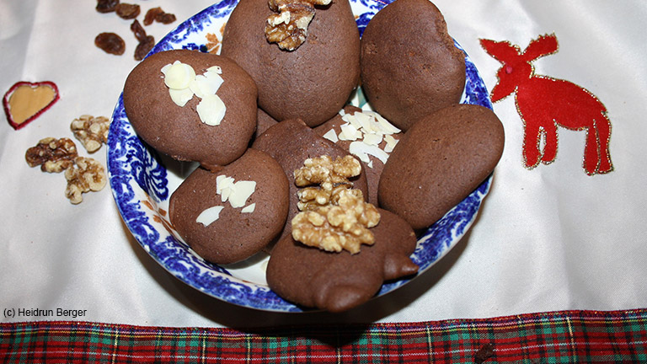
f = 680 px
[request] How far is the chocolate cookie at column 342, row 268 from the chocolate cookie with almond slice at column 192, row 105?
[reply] ~103 mm
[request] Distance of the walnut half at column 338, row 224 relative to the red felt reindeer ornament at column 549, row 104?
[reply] ~193 mm
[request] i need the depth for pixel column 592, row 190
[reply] ~400 mm
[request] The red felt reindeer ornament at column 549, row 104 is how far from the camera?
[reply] ~424 mm
